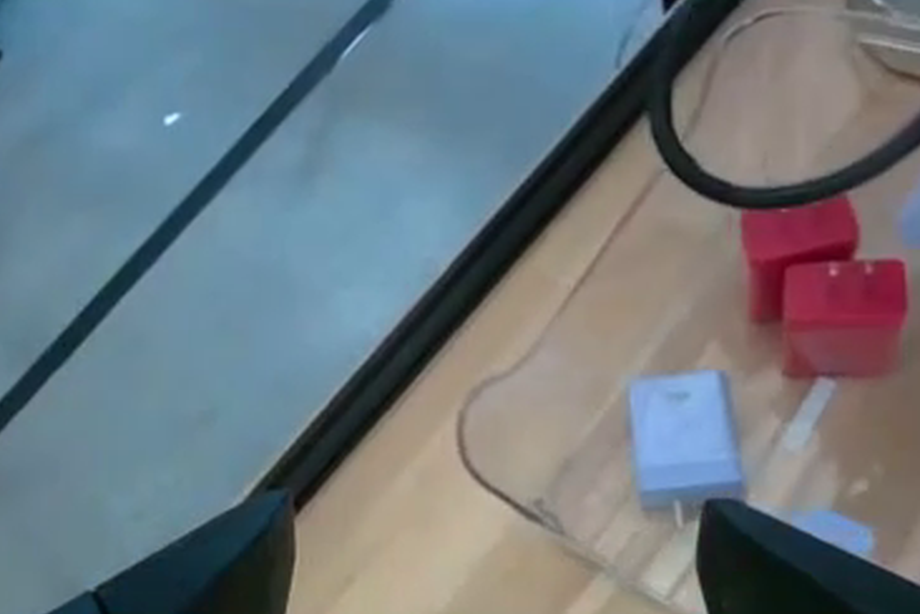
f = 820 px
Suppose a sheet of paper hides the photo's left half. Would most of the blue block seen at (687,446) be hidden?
no
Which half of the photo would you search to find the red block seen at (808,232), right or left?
right
